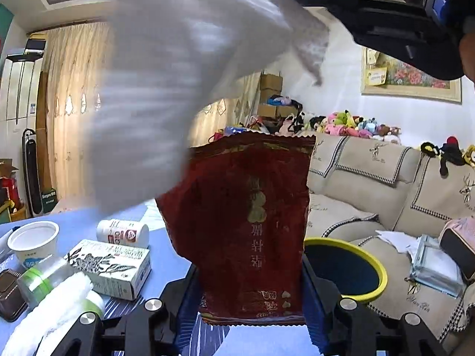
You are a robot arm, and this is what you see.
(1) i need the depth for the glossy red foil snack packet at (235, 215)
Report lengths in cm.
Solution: about 9.9cm
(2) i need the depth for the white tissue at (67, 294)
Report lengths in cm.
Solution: about 14.5cm
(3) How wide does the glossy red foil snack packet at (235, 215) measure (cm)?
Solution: about 6.3cm
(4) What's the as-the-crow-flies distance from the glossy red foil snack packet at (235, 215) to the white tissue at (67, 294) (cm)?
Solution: about 17.9cm
